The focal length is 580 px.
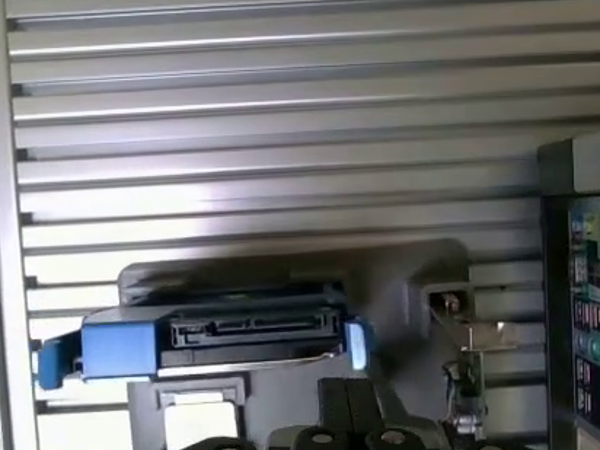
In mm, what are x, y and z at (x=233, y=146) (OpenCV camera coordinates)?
(-41, -49, 357)

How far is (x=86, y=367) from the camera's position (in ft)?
0.645

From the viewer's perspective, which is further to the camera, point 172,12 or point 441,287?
point 172,12

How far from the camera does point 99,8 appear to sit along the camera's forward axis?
0.356 meters

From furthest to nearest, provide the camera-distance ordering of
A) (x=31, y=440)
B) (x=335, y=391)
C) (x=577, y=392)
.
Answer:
1. (x=31, y=440)
2. (x=577, y=392)
3. (x=335, y=391)

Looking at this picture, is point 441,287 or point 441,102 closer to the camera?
point 441,287

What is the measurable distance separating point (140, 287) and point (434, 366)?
18.9 centimetres

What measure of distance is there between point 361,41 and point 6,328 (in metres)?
0.288

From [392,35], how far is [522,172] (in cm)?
11.7

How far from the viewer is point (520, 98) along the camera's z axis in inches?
14.07

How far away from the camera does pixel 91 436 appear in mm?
362

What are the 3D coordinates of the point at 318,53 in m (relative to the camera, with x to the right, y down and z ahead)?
(0.011, -0.106, 0.356)

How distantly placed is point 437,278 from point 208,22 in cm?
21.2

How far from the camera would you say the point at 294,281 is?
1.135ft

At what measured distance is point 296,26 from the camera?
0.356 meters

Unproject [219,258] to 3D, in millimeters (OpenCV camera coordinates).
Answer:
(-50, 21, 358)

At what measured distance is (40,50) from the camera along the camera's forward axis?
357 mm

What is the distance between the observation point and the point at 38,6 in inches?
14.03

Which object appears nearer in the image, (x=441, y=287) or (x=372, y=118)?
(x=441, y=287)

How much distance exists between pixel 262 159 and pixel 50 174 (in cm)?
13.4

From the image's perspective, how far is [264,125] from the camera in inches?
14.05

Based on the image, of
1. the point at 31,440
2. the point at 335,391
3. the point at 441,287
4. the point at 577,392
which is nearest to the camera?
the point at 335,391

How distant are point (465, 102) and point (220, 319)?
8.94 inches
